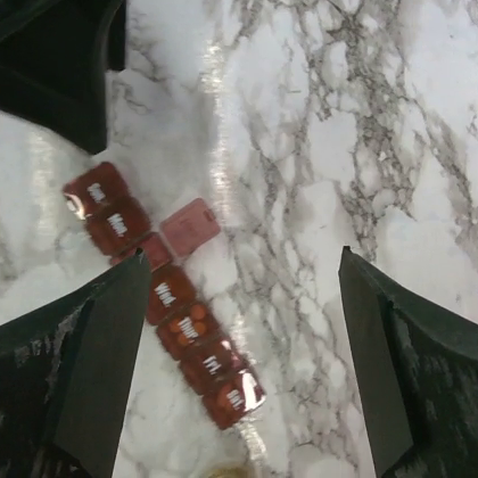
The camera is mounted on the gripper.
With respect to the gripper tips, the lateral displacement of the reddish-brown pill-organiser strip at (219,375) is 2 centimeters left.
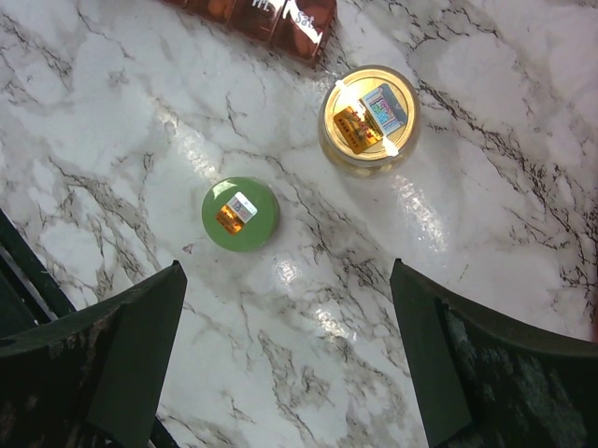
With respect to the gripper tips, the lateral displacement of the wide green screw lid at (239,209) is 3 centimeters left.
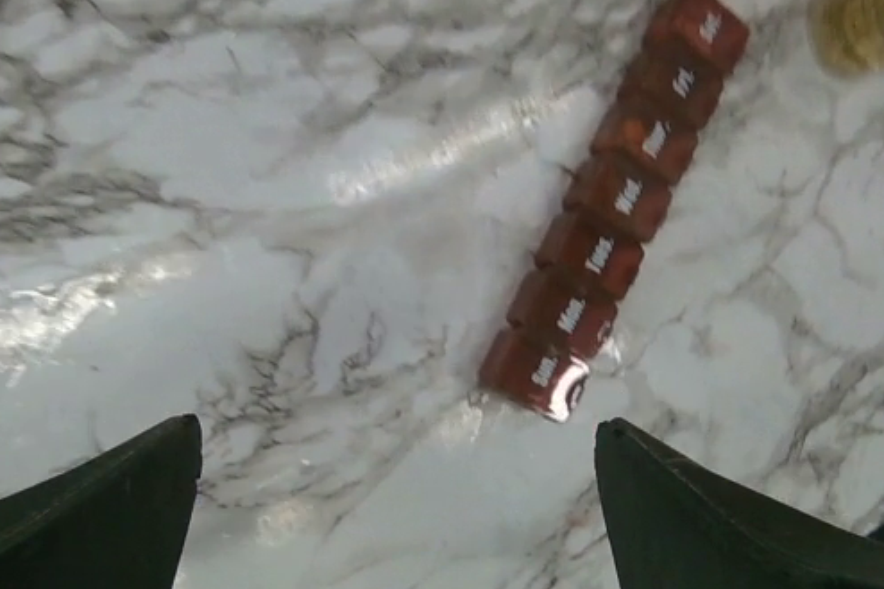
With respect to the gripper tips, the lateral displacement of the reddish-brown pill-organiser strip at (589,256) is 8 centimeters right.
